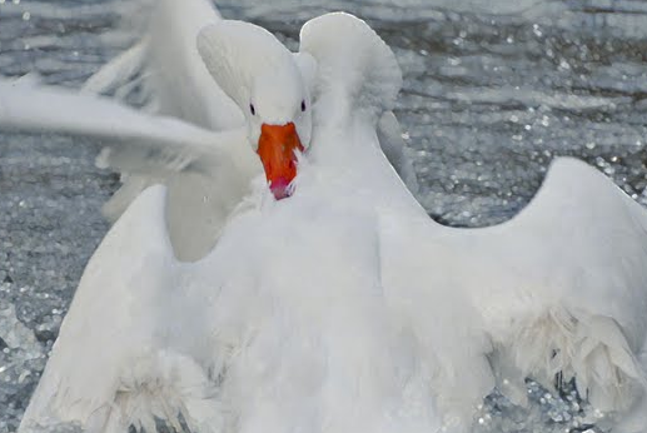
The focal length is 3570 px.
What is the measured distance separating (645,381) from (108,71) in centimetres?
361

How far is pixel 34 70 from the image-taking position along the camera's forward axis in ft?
44.3

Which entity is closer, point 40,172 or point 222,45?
point 222,45

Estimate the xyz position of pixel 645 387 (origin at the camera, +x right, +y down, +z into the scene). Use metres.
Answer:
(0.69, 0.37, 7.65)

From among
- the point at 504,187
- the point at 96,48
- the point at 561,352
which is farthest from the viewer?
the point at 96,48

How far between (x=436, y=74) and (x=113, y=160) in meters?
4.23

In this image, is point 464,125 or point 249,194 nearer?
point 249,194

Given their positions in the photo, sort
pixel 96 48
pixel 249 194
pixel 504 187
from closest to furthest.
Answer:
pixel 249 194 → pixel 504 187 → pixel 96 48

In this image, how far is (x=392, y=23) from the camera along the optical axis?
14.5 m

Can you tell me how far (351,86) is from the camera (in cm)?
949

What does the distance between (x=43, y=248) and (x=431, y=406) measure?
11.7 ft

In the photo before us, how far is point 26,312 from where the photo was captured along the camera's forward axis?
1005cm

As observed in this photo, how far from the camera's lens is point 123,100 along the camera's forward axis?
10982 mm

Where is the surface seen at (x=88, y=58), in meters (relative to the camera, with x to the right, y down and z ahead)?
(-0.90, -0.61, 13.72)

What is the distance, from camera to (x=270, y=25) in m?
14.4

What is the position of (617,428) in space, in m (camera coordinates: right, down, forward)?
(0.65, 0.47, 7.91)

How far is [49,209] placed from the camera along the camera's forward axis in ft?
37.6

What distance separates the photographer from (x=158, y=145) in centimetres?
876

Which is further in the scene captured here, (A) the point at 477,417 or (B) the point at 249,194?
(B) the point at 249,194

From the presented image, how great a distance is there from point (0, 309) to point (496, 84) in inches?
145

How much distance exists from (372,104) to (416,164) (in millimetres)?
2275

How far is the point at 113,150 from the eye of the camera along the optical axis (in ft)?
30.2

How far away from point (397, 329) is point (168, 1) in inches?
123
